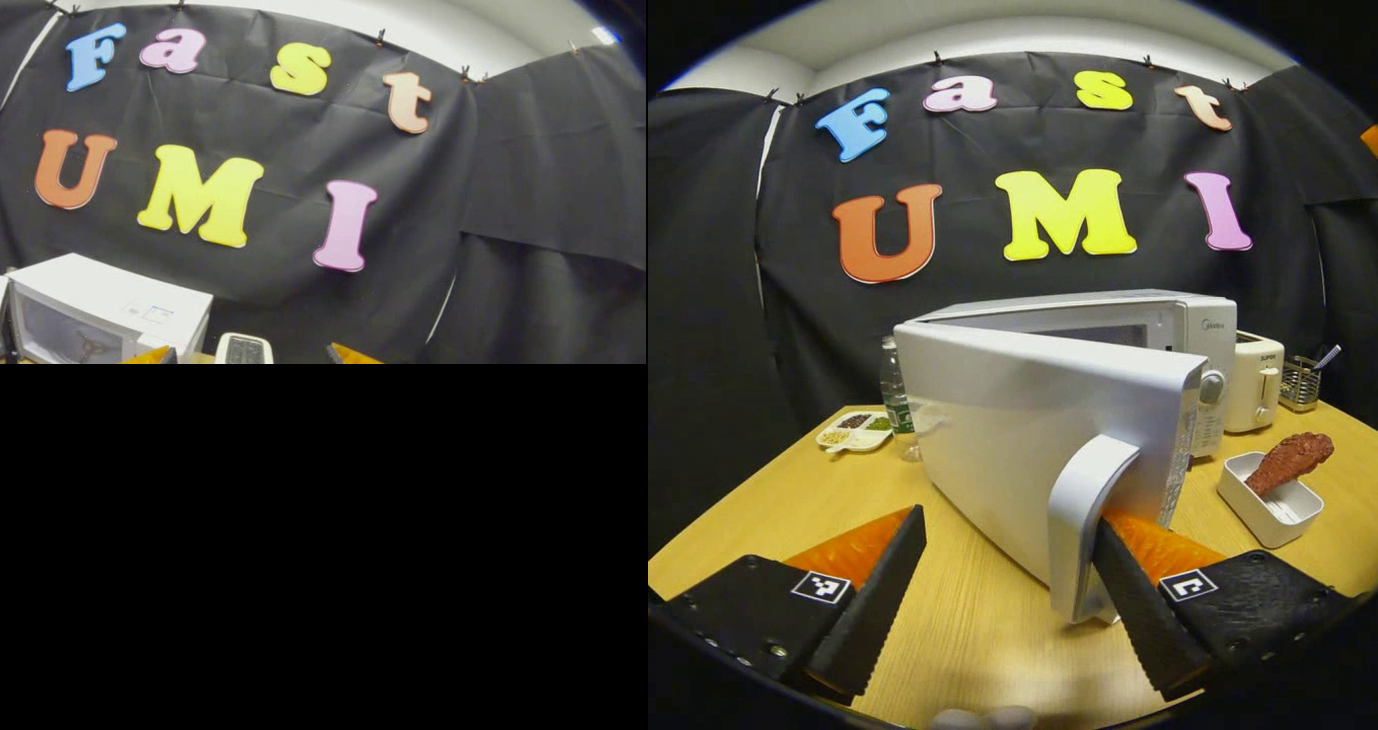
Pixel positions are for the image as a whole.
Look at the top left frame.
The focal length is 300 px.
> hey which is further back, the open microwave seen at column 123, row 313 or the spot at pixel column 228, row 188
The spot at pixel column 228, row 188
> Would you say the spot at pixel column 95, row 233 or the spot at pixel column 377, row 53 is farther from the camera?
The spot at pixel column 377, row 53
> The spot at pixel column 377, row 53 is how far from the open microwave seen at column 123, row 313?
About 124.0 cm
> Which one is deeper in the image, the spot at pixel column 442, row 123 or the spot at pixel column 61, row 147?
The spot at pixel column 442, row 123
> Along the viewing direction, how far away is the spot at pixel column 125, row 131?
About 78.1 cm
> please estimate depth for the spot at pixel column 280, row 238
About 87.0 cm
